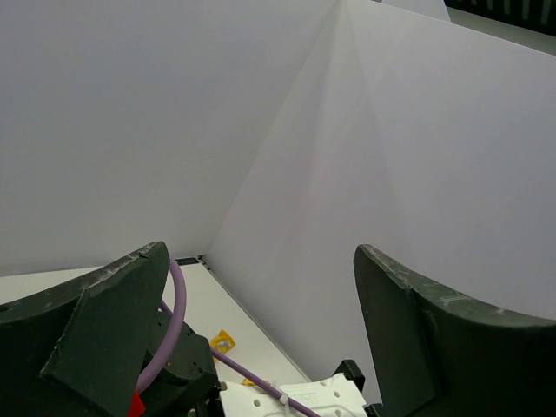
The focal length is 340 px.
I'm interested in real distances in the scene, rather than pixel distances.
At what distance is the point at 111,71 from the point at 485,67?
78.9 cm

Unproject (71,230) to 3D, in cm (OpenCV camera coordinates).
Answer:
(-48.5, 4.5, 82.1)

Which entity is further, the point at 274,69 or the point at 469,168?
the point at 274,69

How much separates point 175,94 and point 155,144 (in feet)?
0.44

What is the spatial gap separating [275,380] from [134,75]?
0.81 metres

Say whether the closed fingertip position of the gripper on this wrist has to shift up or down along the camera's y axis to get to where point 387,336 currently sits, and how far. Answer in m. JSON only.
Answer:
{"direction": "down", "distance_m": 0.022}

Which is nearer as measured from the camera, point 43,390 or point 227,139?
point 43,390

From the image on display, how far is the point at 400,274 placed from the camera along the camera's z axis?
0.10m

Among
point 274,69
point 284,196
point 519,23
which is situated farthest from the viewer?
point 519,23

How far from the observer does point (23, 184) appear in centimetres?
68.7

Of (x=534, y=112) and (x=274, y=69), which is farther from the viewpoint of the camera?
(x=274, y=69)

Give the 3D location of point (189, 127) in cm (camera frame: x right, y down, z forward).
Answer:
(-21.1, -21.9, 88.3)

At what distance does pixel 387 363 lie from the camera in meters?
0.11

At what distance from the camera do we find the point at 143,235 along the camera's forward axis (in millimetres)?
994

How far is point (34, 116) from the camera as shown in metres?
0.63

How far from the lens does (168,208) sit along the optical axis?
999mm

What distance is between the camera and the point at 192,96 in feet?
2.74

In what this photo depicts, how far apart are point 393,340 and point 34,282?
0.92m

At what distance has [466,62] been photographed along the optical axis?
2.483 ft

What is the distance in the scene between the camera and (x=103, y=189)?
2.682ft

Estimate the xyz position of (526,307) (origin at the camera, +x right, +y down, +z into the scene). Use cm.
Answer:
(52.3, 19.5, 69.2)

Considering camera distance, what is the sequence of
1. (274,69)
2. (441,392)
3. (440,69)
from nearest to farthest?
(441,392) < (440,69) < (274,69)

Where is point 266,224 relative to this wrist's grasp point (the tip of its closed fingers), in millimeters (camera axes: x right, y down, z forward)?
(-11, 24, 949)

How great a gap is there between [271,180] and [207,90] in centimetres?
34.8

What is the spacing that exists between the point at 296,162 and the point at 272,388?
2.496 ft

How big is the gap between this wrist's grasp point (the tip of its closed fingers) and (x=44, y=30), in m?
0.65

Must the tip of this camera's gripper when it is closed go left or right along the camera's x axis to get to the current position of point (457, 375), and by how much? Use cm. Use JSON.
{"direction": "right", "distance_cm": 4.2}
